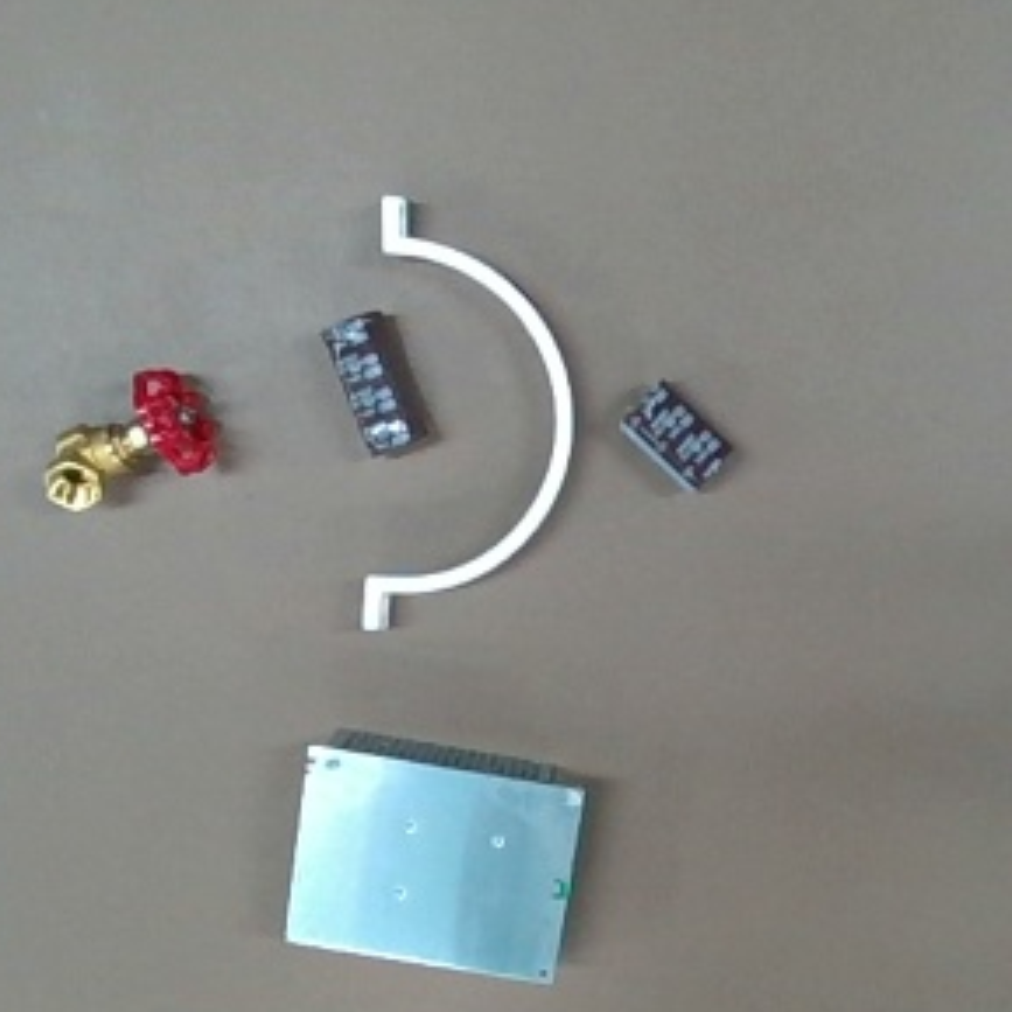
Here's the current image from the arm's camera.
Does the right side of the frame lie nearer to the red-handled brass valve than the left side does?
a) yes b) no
b)
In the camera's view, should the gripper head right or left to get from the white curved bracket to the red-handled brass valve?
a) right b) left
b)
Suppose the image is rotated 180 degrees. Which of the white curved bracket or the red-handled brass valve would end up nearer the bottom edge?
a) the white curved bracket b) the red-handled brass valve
a)
